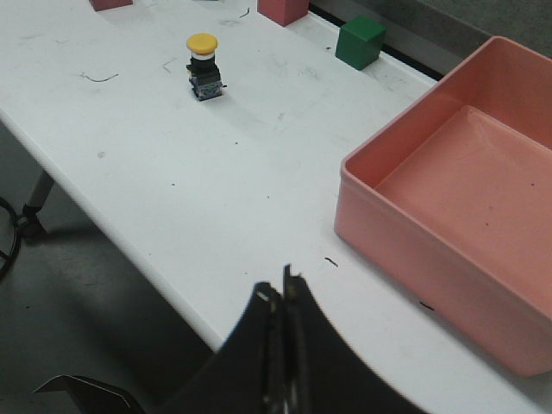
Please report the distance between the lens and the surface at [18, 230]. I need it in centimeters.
121.3 cm
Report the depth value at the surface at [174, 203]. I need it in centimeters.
46.1 cm
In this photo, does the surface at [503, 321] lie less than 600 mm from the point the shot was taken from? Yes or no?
yes
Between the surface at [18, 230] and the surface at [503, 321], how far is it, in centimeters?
125.7 cm
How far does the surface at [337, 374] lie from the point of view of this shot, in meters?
0.070 m
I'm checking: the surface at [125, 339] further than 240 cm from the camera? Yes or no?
no
